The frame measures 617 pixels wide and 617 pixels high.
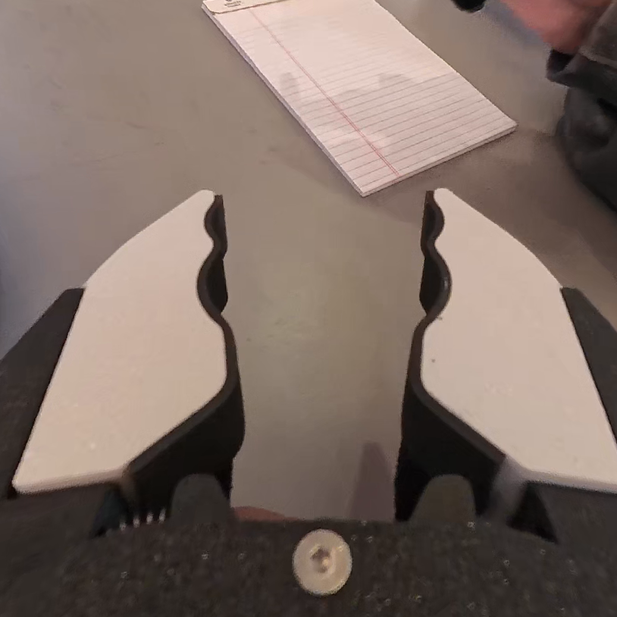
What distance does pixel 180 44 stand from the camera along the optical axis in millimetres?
303

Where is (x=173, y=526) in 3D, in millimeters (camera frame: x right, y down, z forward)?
(-14, 23, 57)

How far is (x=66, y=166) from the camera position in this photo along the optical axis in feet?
0.813

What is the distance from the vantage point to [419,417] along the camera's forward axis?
0.075 m

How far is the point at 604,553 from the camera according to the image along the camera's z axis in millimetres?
57

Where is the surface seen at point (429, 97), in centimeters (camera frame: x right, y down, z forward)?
(8.2, -14.3, 30.1)

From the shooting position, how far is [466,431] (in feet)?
0.225

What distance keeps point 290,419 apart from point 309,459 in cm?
1.7

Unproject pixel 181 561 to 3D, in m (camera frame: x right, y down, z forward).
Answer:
(-0.013, 0.025, 0.055)

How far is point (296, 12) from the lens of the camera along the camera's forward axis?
1.082 feet

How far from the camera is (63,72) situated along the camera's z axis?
27.9 centimetres

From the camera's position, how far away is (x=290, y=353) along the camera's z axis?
0.214 meters

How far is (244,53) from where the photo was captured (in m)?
0.300
